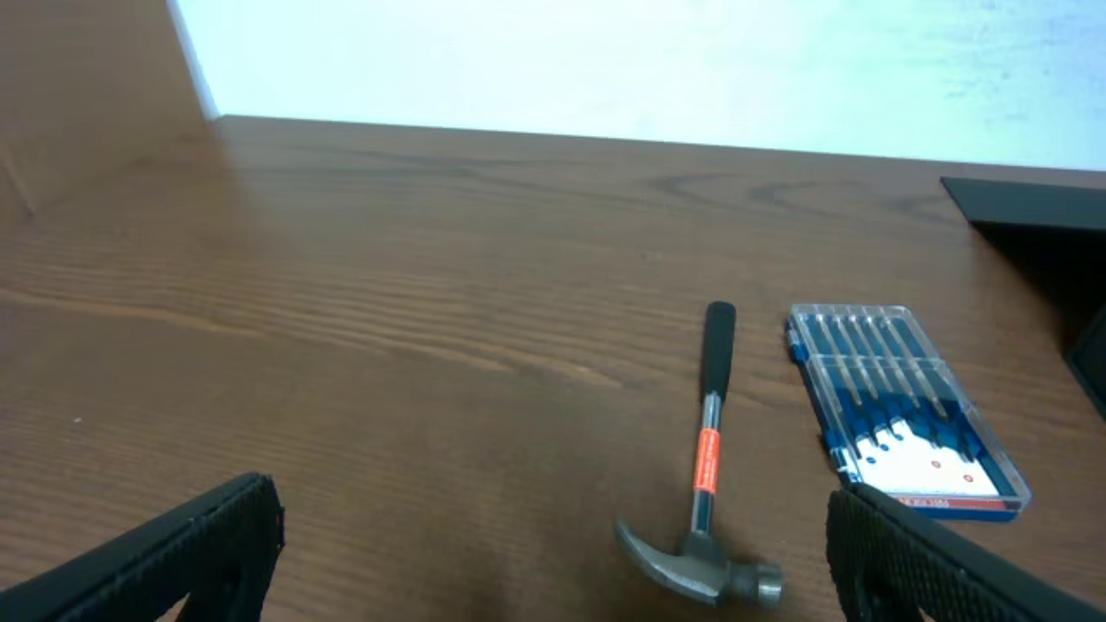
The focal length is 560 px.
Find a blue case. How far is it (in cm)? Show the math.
Location: (911, 443)
Opposite edges: (816, 304), (960, 519)
Size in the image = √((960 - 816)² + (519 - 304)²) = 259 px
True size ≈ 13.3 cm
Distance = focal length × true size / size in the image = 560 × 13.3 / 259 = 28.8 cm
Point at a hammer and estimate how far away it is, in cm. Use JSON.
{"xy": [697, 572], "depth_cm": 21.1}
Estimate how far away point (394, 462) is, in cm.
27.0
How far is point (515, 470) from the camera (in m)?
0.264
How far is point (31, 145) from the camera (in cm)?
49.0
